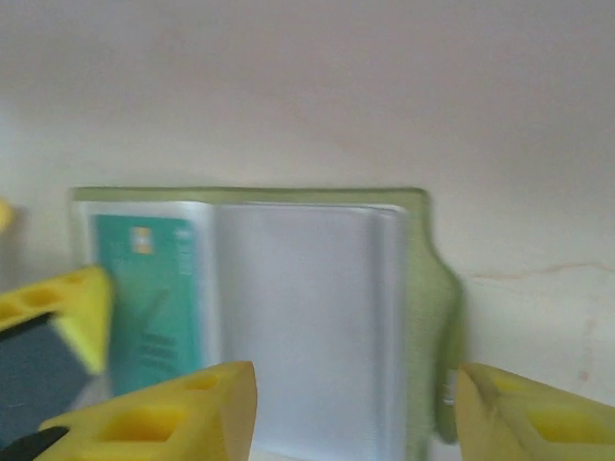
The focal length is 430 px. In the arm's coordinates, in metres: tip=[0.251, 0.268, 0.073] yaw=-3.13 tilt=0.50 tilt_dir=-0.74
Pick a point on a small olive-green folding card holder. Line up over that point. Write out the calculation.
Small olive-green folding card holder: pixel (324, 286)
Going straight down, the gripper lands at: (418, 307)
Gap right in the image ≈ -0.036 m
Gap up in the image ≈ 0.003 m
Image right, in the arm's axes = (cos(yaw), sin(yaw)) = (cos(-3.13), sin(-3.13)) = (-1.000, -0.012)
Image up, in the arm's axes = (-sin(yaw), cos(yaw)) = (0.012, -1.000)
Move = gap right × image right + gap up × image up = -0.036 × (-1.000, -0.012) + 0.003 × (0.012, -1.000) = (0.036, -0.003) m
Goal = tip + move = (0.251, 0.268) + (0.036, -0.003) = (0.287, 0.265) m
Length of the move = √(0.036² + (-0.003)²) = 0.036 m
Lined up before the move (within 0.02 m)? 0.036 ≥ 0.02, so no
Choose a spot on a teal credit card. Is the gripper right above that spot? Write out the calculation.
Teal credit card: pixel (147, 255)
Going straight down, the gripper lands at: (418, 307)
Gap right in the image ≈ -0.109 m
Gap up in the image ≈ 0.011 m
Image right, in the arm's axes = (cos(yaw), sin(yaw)) = (cos(-3.13), sin(-3.13)) = (-1.000, -0.012)
Image up, in the arm's axes = (-sin(yaw), cos(yaw)) = (0.012, -1.000)
Move = gap right × image right + gap up × image up = -0.109 × (-1.000, -0.012) + 0.011 × (0.012, -1.000) = (0.109, -0.010) m
Goal = tip + move = (0.251, 0.268) + (0.109, -0.010) = (0.360, 0.258) m
Length of the move = √(0.109² + (-0.010)²) = 0.109 m
Lined up (within 0.02 m)? 0.109 ≥ 0.02, so no
